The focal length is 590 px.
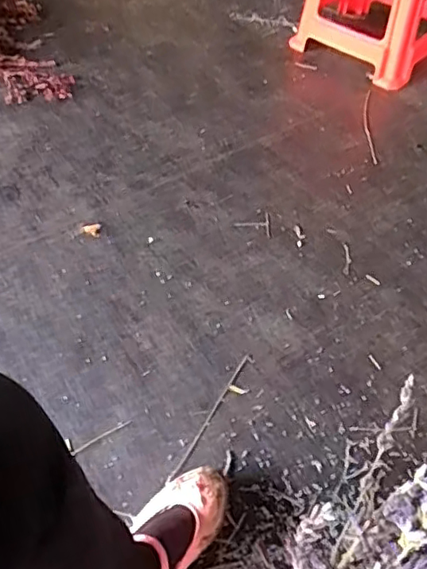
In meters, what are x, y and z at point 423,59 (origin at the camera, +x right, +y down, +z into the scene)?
(0.583, -0.625, 1.645)

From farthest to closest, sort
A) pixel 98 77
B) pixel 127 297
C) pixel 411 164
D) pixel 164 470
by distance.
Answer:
1. pixel 98 77
2. pixel 411 164
3. pixel 127 297
4. pixel 164 470

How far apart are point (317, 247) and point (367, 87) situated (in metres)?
0.686

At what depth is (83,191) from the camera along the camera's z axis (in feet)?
4.261

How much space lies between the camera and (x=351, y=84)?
1.633 metres

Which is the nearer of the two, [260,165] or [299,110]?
[260,165]

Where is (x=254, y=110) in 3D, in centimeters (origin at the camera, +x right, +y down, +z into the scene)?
(10.9, -46.0, 155.0)

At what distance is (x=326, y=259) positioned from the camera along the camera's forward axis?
3.720 ft

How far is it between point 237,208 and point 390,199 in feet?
1.064

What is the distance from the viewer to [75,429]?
878 mm

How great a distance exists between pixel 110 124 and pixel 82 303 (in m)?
0.635

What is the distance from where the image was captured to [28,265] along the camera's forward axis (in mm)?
1121

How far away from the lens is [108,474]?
83.6cm

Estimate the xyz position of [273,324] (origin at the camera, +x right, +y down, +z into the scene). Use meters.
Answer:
(0.102, 0.069, 1.019)

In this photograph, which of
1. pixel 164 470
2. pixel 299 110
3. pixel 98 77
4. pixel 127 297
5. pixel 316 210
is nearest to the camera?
pixel 164 470

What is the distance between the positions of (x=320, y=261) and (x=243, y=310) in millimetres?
193

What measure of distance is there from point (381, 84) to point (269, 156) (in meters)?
0.495

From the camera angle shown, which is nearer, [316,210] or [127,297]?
[127,297]

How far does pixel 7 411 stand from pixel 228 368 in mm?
569

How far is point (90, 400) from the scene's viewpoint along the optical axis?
35.82 inches

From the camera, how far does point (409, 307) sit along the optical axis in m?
1.049

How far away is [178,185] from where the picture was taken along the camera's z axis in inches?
51.11

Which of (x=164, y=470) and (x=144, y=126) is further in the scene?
(x=144, y=126)
